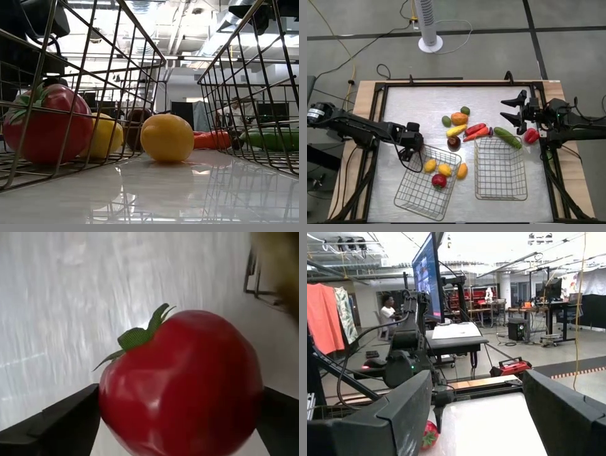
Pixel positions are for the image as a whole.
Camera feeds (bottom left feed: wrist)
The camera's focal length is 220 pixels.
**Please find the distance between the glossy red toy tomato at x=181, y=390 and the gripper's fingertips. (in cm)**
Approximately 3.7 cm

